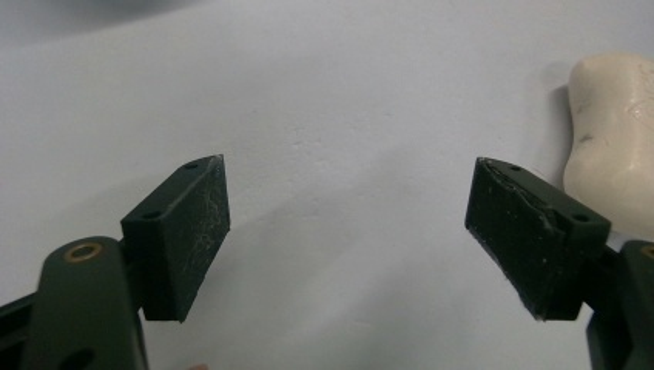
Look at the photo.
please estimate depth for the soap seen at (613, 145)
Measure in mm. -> 138mm.
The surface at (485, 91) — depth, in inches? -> 6.9in.
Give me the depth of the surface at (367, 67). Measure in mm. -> 168mm.
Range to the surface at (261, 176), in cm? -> 13.7cm.
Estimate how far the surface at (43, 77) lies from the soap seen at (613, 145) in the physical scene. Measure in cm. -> 24.0cm.
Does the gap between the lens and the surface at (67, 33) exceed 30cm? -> Nope.
